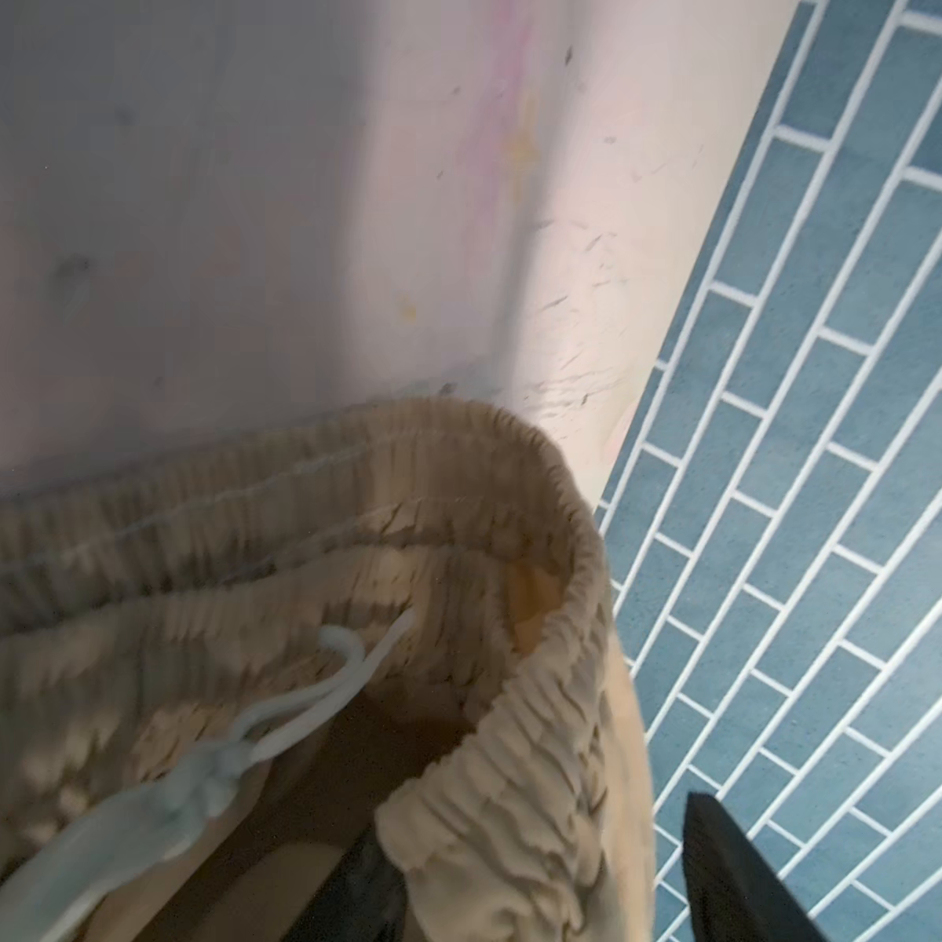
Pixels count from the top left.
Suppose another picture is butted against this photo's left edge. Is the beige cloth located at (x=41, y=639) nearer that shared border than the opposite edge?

Yes.

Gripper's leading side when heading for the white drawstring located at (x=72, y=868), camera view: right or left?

Left.

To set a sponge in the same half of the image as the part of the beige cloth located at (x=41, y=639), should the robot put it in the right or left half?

Left.

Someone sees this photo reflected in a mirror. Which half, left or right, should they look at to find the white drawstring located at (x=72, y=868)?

Right.

